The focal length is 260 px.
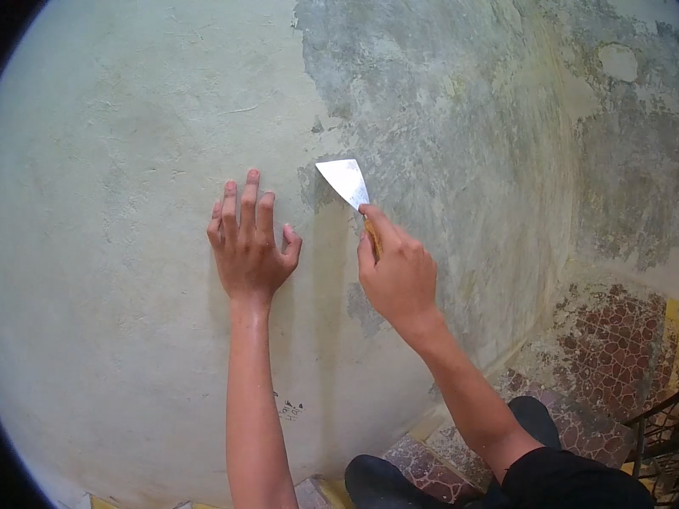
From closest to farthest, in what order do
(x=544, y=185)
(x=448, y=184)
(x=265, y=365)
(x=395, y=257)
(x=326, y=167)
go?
(x=395, y=257), (x=265, y=365), (x=326, y=167), (x=448, y=184), (x=544, y=185)

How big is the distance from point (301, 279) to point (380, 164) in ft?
0.710

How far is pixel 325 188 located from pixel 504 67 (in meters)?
0.671

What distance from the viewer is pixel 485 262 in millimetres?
662

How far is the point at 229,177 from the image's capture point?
0.289m

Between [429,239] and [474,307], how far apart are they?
0.353 meters

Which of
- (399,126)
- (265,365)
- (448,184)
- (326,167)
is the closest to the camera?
(265,365)

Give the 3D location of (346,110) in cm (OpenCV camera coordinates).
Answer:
(0.6, -20.7, 33.4)

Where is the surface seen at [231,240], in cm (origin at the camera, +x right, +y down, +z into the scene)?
(-12.5, -1.6, 28.2)

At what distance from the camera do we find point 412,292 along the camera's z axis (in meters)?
0.248

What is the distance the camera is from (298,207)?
344mm

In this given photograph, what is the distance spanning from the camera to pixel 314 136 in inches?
12.83

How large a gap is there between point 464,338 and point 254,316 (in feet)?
2.244

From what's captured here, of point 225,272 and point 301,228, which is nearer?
point 225,272

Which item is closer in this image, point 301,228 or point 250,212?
point 250,212

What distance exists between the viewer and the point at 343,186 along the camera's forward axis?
0.329 metres

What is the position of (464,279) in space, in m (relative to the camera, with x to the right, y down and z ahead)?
(0.323, 0.066, 0.621)

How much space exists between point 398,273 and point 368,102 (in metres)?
0.269

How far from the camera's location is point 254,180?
0.293 meters

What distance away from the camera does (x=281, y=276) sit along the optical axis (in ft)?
1.050

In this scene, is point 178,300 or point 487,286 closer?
point 178,300

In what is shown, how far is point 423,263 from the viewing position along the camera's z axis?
0.263 m

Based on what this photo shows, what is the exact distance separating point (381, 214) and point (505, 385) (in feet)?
4.368
